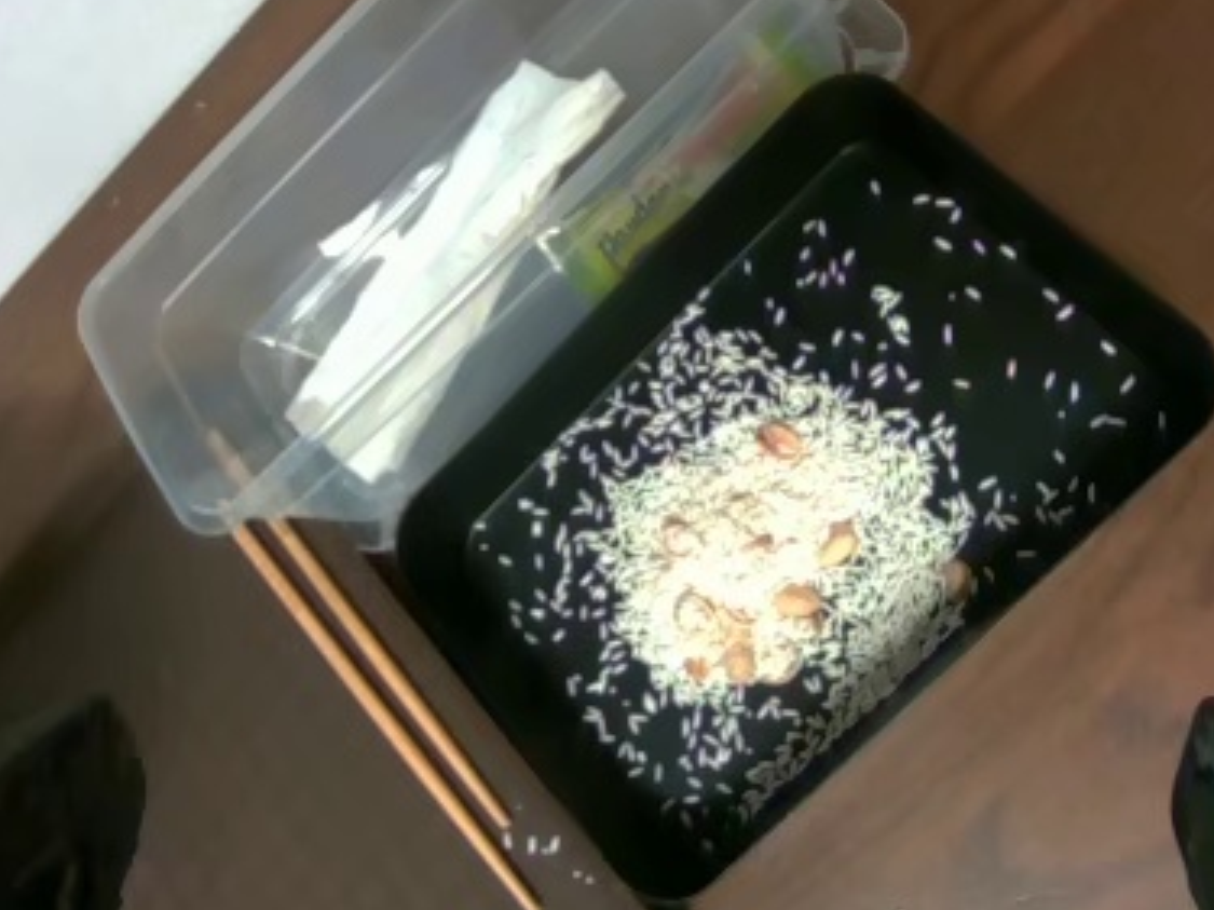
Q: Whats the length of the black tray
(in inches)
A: That's around 11.3 inches.
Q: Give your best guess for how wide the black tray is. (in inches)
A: 7.5 inches or so.
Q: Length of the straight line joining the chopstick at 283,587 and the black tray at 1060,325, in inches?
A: Roughly 13.9 inches.
